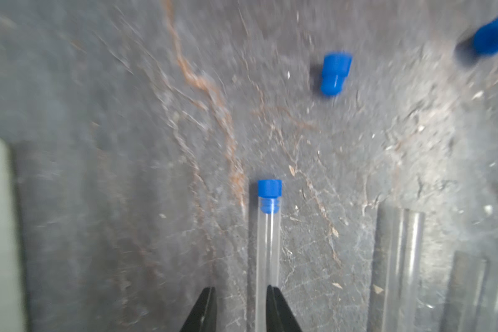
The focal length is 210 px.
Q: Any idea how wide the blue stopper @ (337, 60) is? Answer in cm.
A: 1.5 centimetres
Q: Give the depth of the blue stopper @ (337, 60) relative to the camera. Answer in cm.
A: 12.5 centimetres
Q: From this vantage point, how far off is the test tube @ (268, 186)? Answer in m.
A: 0.137 metres
